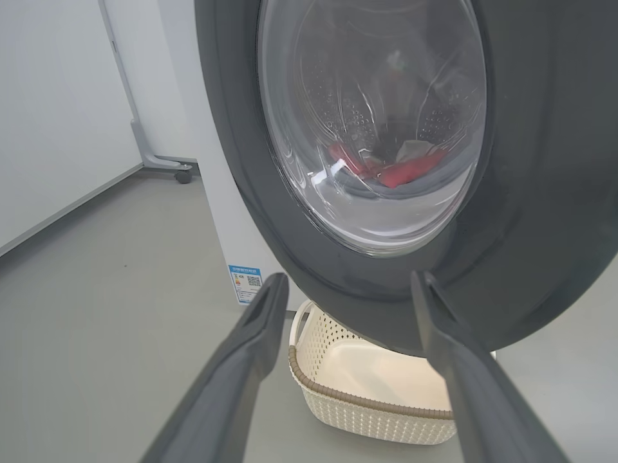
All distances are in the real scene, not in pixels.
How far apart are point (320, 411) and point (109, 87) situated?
48.07 inches

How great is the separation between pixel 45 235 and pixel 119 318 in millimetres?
527

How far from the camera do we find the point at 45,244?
100.1cm

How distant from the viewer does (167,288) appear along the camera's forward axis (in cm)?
81.3

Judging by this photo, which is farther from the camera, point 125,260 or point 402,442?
point 125,260

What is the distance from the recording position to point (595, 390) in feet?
1.675

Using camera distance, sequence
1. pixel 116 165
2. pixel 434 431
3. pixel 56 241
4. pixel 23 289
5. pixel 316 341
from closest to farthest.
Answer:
pixel 434 431
pixel 316 341
pixel 23 289
pixel 56 241
pixel 116 165

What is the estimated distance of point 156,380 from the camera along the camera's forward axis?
1.953ft

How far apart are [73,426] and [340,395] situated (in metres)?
0.465

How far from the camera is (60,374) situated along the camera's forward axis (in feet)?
2.022

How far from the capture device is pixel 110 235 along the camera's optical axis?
3.372ft

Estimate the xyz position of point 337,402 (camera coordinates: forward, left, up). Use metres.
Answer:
(0.397, -0.037, -0.224)

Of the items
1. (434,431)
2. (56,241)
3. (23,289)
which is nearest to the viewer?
(434,431)

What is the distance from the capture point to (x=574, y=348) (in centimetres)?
59.0

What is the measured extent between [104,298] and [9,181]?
1.399 feet

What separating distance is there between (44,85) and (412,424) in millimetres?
1218

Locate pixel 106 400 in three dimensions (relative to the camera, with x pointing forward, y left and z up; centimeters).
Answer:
(56.7, 35.6, -29.9)

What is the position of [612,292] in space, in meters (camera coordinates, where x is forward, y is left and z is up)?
(0.721, -0.799, -0.158)

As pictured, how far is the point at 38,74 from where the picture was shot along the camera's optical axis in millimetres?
919

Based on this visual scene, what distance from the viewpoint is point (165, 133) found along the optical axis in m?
1.300

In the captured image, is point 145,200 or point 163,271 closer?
point 163,271

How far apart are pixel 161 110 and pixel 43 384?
97.9cm
